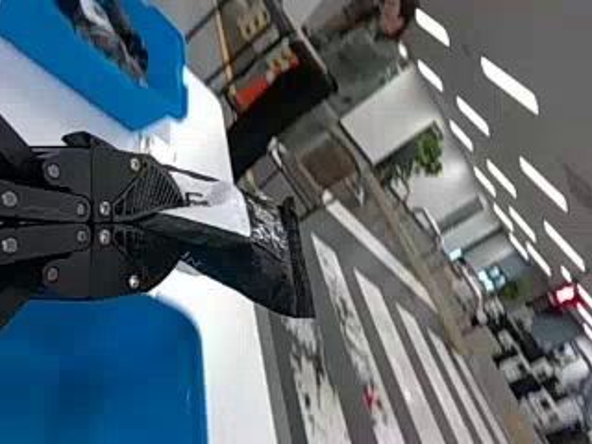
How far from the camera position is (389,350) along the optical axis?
3.340m

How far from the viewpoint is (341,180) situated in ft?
9.066

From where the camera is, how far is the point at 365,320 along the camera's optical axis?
10.812 ft

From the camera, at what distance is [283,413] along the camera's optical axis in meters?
1.773

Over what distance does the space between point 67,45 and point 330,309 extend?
2.583 meters

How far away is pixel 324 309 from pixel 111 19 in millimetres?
2394

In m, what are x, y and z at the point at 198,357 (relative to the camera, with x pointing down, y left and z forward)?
(0.101, 0.072, 0.301)

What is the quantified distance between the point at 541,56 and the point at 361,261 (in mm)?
2646

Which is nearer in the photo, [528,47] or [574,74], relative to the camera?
[574,74]

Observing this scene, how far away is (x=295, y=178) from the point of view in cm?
263.1

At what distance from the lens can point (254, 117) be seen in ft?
6.925

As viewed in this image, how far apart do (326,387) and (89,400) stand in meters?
2.091

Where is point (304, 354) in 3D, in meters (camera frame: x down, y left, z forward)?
(0.728, -0.048, 2.208)

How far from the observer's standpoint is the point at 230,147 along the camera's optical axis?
2184 mm

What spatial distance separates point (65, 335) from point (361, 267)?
395.5 centimetres

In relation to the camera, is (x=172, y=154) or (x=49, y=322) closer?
(x=49, y=322)

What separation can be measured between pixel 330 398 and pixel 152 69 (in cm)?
195.8

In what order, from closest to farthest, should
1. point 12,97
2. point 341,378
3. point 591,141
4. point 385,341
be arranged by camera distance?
point 12,97, point 341,378, point 385,341, point 591,141

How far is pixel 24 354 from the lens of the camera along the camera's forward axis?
274mm

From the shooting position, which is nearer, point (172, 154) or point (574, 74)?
point (172, 154)

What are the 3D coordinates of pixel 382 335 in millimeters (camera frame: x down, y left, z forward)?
(972, -736, 3406)

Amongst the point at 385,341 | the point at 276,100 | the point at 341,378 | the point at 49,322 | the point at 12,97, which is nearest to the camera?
the point at 49,322

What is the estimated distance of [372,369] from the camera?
2.840 metres
